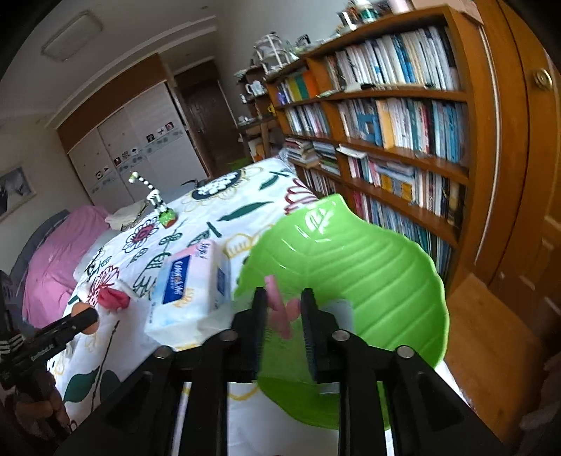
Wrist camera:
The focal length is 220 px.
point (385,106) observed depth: 65.9 centimetres
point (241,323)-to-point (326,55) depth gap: 68.3 centimetres
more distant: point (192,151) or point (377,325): Point (192,151)
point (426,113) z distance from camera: 52.9 centimetres
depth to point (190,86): 368.3 centimetres
